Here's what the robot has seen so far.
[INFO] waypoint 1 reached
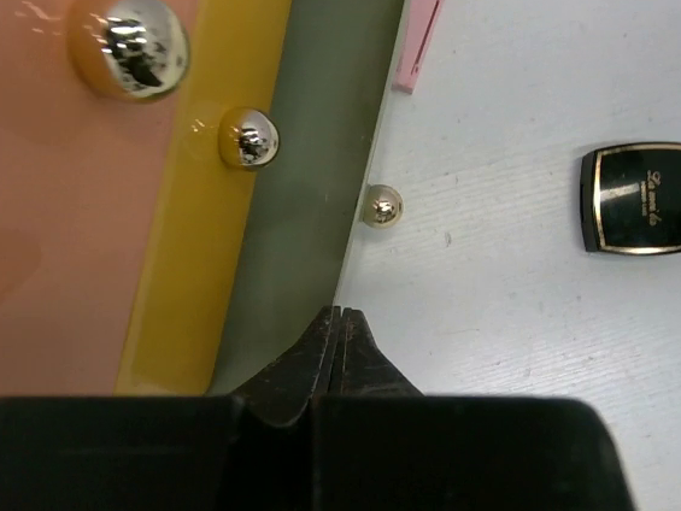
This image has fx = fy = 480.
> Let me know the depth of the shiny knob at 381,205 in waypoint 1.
The depth of the shiny knob at 381,205 in waypoint 1 is 0.241 m.
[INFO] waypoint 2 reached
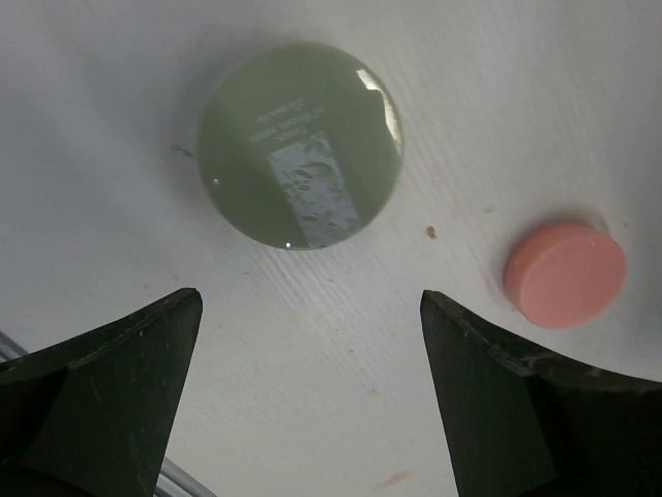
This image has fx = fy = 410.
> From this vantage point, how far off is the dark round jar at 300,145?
Seen from the camera, the dark round jar at 300,145 lies at a depth of 0.144 m.
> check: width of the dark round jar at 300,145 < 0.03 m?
nope
